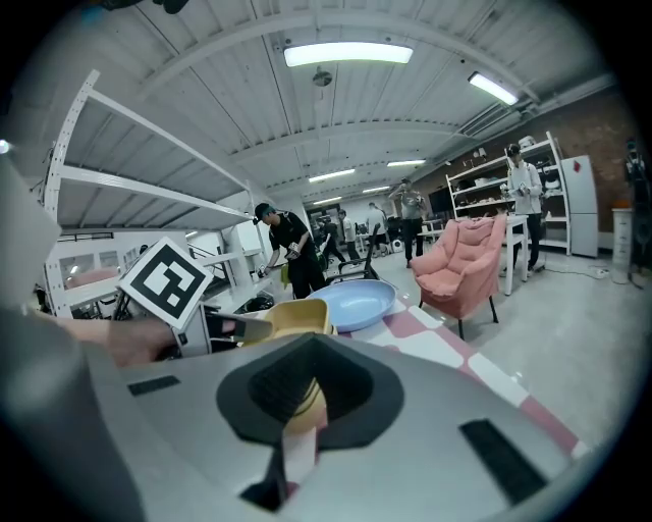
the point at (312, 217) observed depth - 16.8ft
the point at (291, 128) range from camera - 6.9ft
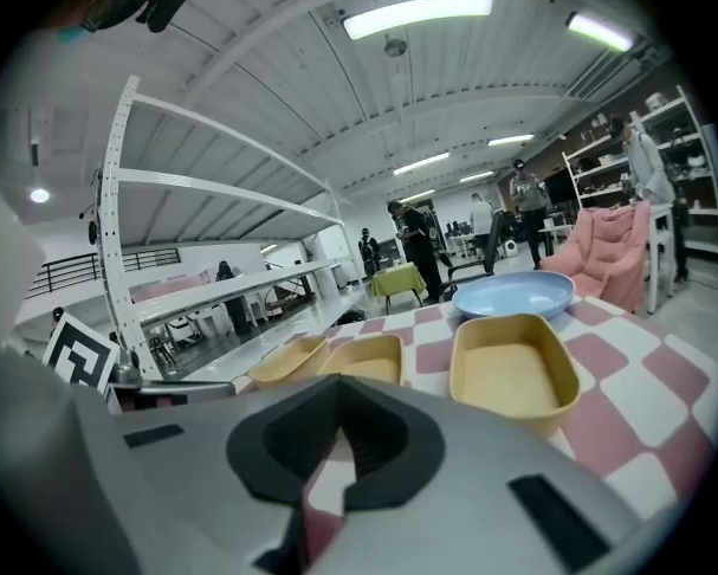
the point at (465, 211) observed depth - 15.6ft
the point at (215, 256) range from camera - 12.2ft
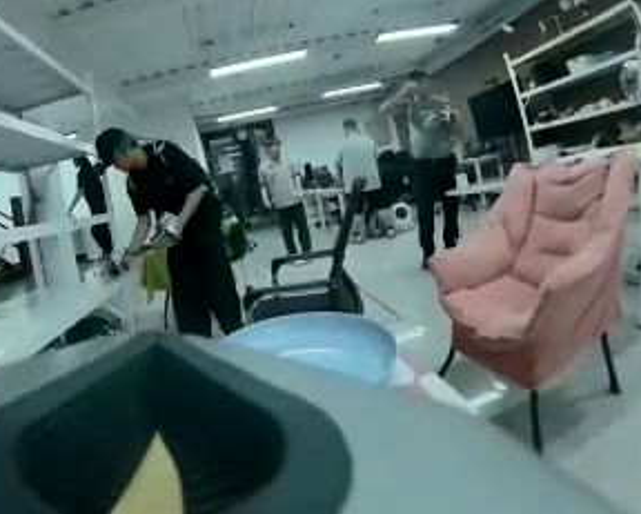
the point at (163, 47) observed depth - 10.0ft
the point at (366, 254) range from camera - 13.4ft
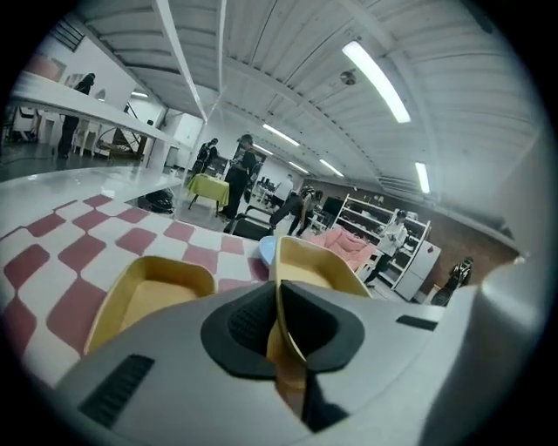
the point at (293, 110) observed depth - 8.3ft
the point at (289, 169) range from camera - 17.6ft
